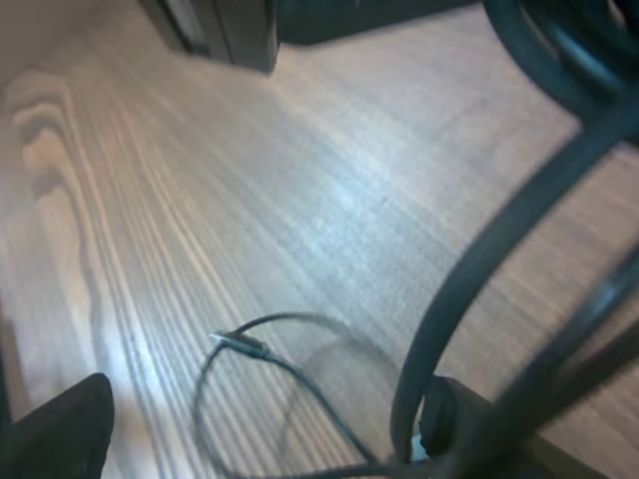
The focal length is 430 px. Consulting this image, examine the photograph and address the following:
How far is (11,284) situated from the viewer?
41.5cm

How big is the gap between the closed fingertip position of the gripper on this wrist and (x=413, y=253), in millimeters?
208

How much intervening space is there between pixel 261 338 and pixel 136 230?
0.577ft

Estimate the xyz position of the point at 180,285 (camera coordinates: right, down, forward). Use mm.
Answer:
(-112, 37, 339)

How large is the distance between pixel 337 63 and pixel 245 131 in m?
0.10

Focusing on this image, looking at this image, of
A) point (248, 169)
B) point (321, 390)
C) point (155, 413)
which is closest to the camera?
point (321, 390)

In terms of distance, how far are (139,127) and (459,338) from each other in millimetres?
391

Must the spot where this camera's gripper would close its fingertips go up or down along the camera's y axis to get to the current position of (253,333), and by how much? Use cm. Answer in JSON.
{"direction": "down", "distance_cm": 3.1}

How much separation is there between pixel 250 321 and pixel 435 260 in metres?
0.13

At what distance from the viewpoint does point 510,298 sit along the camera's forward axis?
0.842ft

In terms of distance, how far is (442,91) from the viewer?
34.2cm

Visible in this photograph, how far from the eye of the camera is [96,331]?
0.35 m

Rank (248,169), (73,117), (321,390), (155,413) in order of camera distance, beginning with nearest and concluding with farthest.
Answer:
1. (321,390)
2. (155,413)
3. (248,169)
4. (73,117)

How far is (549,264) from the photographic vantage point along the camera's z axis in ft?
0.85

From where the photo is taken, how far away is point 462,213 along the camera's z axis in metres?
0.29

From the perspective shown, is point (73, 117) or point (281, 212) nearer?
point (281, 212)

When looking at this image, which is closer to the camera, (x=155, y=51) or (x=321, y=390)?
(x=321, y=390)

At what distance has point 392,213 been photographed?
1.008ft

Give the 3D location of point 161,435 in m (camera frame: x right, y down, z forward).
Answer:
(-0.108, 0.135, 0.285)

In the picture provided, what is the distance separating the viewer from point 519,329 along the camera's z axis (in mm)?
248

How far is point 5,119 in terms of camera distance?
0.59 meters

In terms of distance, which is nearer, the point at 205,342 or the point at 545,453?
the point at 545,453

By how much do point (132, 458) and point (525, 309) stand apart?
10.59 inches

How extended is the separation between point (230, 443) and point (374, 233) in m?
0.17

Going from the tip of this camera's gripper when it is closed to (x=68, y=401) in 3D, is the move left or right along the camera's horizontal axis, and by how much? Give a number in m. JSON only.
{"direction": "left", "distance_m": 0.034}

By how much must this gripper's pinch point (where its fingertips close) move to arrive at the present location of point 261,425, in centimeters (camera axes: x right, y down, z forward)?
(-2.6, 8.2, 17.3)

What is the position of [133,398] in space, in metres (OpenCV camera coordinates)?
(-0.137, 0.118, 0.306)
